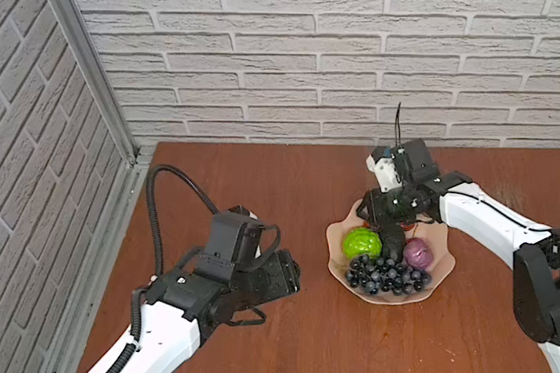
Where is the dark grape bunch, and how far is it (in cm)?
(374, 275), 91.7 cm
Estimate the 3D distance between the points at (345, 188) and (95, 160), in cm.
55.6
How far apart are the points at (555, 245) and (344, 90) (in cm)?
64.8
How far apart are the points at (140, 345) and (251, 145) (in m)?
0.815
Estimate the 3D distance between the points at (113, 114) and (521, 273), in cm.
96.4
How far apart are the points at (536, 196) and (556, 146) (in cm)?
18.4
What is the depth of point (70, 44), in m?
1.013
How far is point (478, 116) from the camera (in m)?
1.217
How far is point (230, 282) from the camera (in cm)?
61.2
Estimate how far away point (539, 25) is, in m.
1.039
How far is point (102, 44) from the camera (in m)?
1.055
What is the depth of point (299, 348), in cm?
92.5
